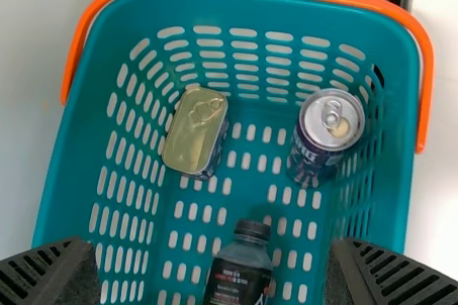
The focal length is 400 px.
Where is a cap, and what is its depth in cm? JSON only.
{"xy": [246, 227], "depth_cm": 42.1}
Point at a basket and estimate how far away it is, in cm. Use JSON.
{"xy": [262, 41], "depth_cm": 37.6}
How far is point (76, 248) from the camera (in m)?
0.110
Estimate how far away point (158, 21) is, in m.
0.353
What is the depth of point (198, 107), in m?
0.452
